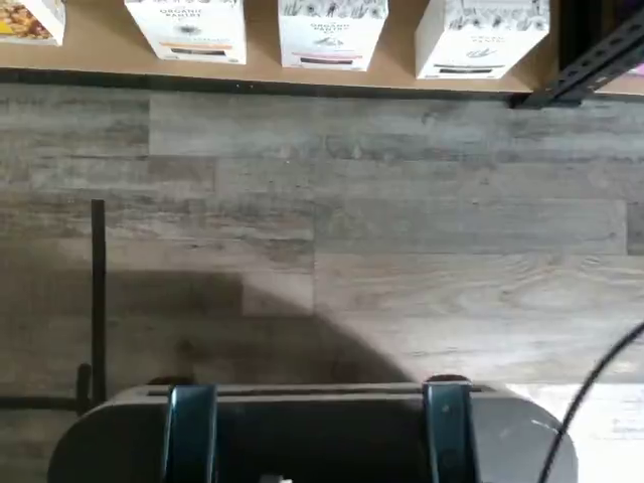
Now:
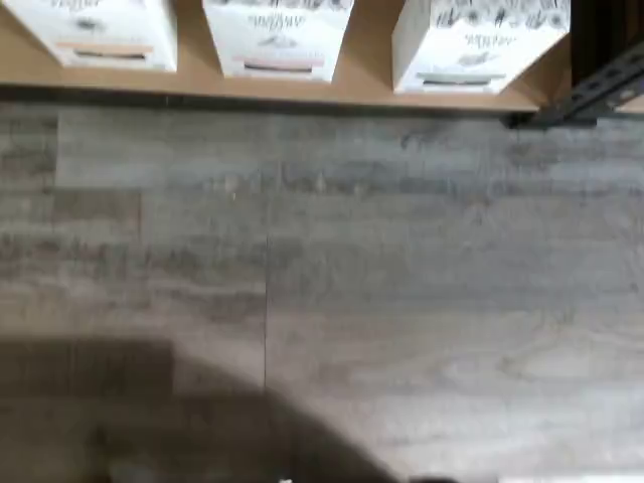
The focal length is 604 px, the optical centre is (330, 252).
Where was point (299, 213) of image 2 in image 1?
[339, 176]
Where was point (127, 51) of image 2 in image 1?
[211, 49]
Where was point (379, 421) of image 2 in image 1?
[403, 339]
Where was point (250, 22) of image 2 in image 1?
[310, 28]
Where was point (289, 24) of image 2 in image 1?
[339, 29]
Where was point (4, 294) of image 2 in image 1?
[112, 238]
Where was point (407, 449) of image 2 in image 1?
[426, 359]
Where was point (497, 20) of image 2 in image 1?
[495, 25]
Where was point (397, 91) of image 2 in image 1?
[419, 78]
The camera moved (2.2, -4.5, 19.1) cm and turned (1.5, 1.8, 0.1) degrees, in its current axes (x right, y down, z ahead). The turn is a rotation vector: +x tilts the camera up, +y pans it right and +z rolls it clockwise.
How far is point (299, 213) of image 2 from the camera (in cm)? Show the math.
In image 1: (339, 176)
Lens distortion: small
Corrected for the turn = (339, 176) rotated by (-1.5, -1.8, -0.1) degrees = (320, 192)
Disparity in x = 320 - 299 = 21 px
Pixels from centre = 320 - 330 = -10 px
Depth = (focal length × move right - pixels from centre × move ahead) / disparity = (604 × 2.2 - (-10) × 19.1) / 21 = (1328.8 - (-191)) / 21 = 1519.8 / 21 = 72.4 cm
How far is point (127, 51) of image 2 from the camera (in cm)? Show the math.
In image 1: (211, 49)
Lens distortion: small
Corrected for the turn = (211, 49) rotated by (-1.5, -1.8, -0.1) degrees = (192, 65)
Disparity in x = 192 - 127 = 65 px
Pixels from centre = 192 - 330 = -138 px
Depth = (focal length × move right - pixels from centre × move ahead) / disparity = (604 × 2.2 - (-138) × 19.1) / 65 = (1328.8 - (-2635.8)) / 65 = 3964.6 / 65 = 61.0 cm
